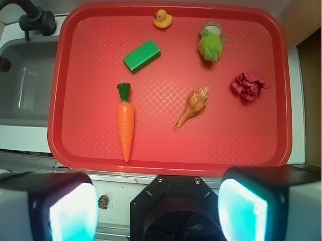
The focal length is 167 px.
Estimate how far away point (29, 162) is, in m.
0.279
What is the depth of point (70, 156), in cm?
26.0
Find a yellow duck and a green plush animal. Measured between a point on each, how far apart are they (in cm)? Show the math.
Yellow duck: pixel (161, 18), depth ≈ 27.0 cm
Green plush animal: pixel (212, 43), depth ≈ 24.4 cm
Gap in the image plane ≈ 9.2 cm
Depth gap = 27.0 - 24.4 = 2.6 cm
Total distance = √(gap in the image plane² + depth gap²) = √(9.2² + 2.6²) = 9.6 cm
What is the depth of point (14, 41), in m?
0.300
